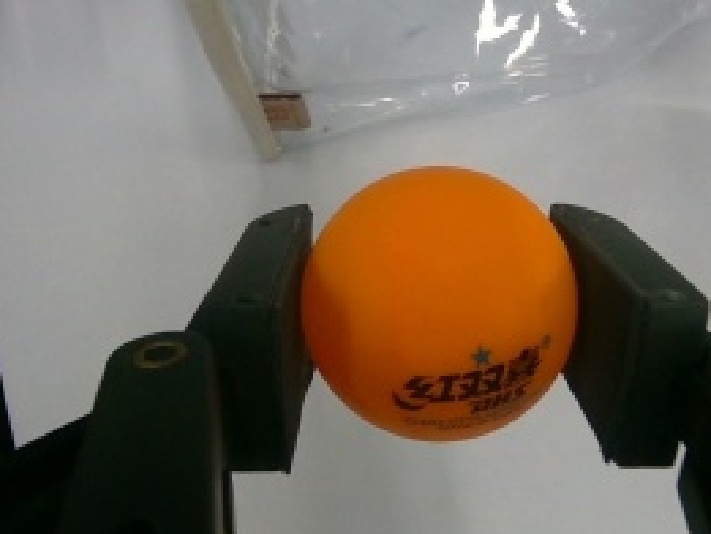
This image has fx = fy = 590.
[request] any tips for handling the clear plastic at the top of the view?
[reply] Pinch it gently by an edge, since it looks thin and floppy and could slip or tear.
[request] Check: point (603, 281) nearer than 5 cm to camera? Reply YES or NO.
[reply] NO
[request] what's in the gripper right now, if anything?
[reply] It's holding an orange ping-pong ball between its two jaws.
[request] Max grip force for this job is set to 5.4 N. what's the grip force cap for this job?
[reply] The grip force is capped at 5.4 N.
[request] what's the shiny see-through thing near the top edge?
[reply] It looks like a clear plastic bag or wrapper.
